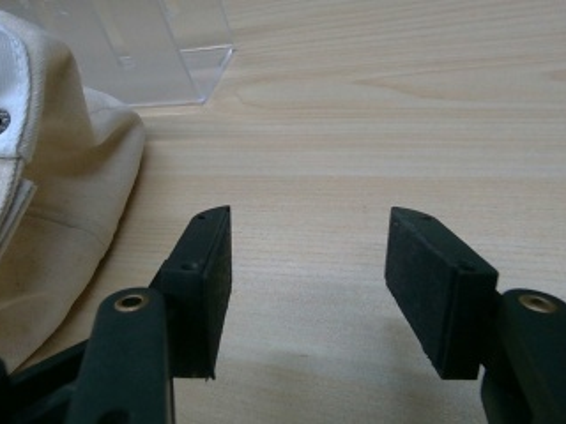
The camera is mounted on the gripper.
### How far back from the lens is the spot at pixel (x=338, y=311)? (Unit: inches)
4.9 in

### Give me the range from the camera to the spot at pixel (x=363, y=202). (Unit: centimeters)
15.2 cm

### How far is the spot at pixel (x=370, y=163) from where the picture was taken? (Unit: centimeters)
16.5 cm

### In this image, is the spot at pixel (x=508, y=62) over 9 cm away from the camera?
yes

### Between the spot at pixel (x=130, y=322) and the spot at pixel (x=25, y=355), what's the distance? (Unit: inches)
3.8 in

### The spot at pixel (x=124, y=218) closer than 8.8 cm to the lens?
no

